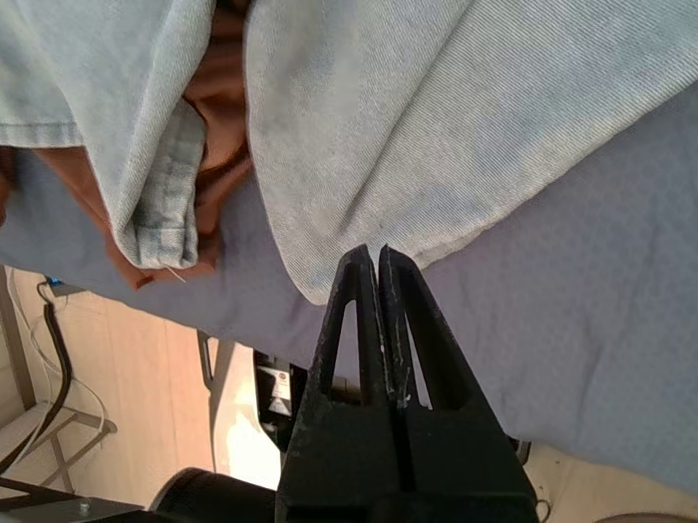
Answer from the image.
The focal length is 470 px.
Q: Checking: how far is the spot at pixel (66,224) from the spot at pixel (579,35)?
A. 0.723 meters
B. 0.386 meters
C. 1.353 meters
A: B
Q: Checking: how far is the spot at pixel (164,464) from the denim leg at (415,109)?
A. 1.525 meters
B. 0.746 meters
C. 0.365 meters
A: A
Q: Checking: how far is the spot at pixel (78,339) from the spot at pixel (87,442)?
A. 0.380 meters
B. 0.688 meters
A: A
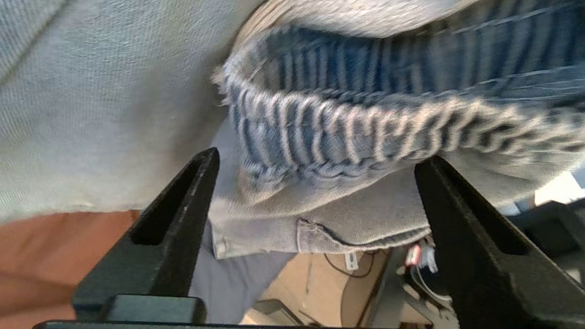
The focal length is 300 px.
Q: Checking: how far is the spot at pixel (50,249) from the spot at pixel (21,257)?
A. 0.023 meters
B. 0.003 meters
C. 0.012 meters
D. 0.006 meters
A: A
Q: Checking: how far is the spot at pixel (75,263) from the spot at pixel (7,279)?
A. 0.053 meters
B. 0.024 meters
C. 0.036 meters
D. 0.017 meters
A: A
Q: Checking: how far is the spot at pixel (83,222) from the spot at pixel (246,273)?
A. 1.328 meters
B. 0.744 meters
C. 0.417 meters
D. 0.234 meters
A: D
